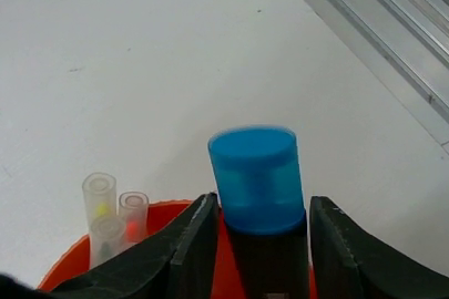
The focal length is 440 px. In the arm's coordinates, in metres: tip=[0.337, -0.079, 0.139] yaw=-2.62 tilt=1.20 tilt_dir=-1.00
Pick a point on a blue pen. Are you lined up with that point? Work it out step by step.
Blue pen: at (255, 160)
Where the gripper would land, going straight down: (262, 205)
Error right in the picture ≈ 0.002 m
Error up in the picture ≈ 0.007 m
Picture right, in the arm's axes = (cos(yaw), sin(yaw)) = (cos(-2.62), sin(-2.62)) = (-0.867, -0.498)
Picture up, in the arm's axes = (-sin(yaw), cos(yaw)) = (0.498, -0.867)
Move = error right × picture right + error up × picture up = 0.002 × (-0.867, -0.498) + 0.007 × (0.498, -0.867) = (0.002, -0.007) m
Goal = tip + move = (0.337, -0.079) + (0.002, -0.007) = (0.339, -0.086) m
Distance to move = √(0.002² + (-0.007)²) = 0.007 m
Lined up (within 0.02 m)? 0.007 < 0.02, so yes
